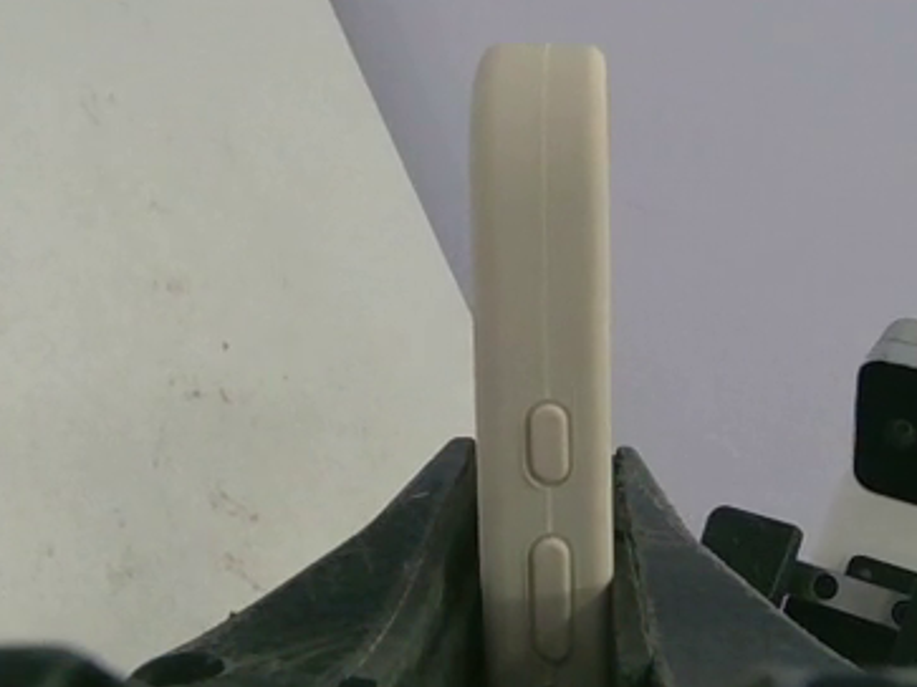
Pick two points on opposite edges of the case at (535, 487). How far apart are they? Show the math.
Physical size ≈ 1.2 cm
Edge pixels: (478, 488), (612, 486)
Apparent size = sqrt((612 - 478)^2 + (488 - 486)^2) = 134 px
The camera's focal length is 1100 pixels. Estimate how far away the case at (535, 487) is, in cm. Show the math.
Depth = focal length * physical size / apparent size = 1100 * 1.2 / 134 = 9.9 cm
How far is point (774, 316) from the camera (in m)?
0.811
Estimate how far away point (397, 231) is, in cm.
75.4
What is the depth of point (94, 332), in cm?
43.7
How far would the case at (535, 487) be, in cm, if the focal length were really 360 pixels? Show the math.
Depth = focal length * physical size / apparent size = 360 * 1.2 / 134 = 3.2 cm
